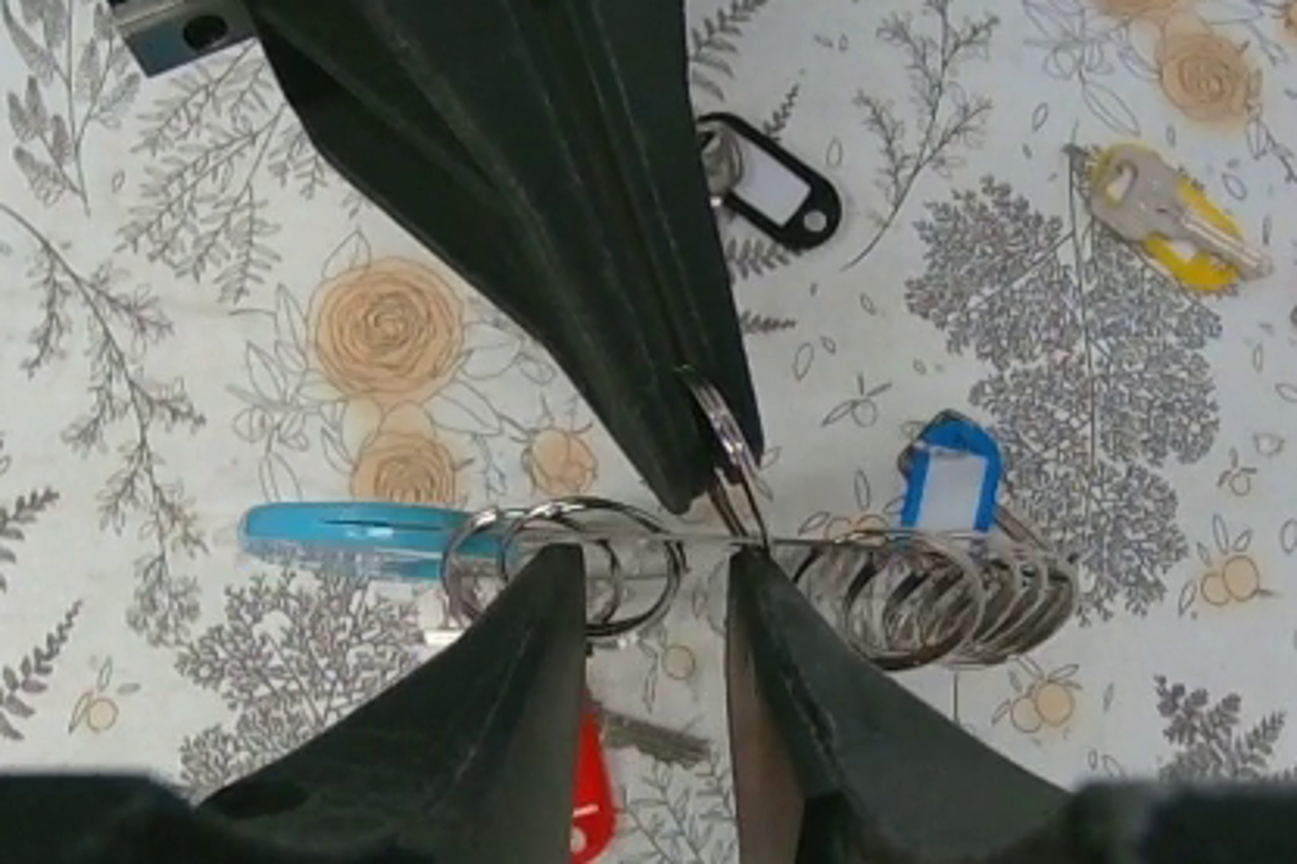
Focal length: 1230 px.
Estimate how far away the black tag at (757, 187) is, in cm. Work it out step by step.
True size ≈ 2.3 cm
Opposite edges: (736, 218), (785, 149)
Size in pixels = √((785 - 736)² + (218 - 149)²) = 85 px
Depth = focal length × true size / size in pixels = 1230 × 2.3 / 85 = 33.3 cm
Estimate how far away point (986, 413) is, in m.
0.318
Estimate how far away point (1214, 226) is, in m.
0.330
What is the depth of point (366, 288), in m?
0.318
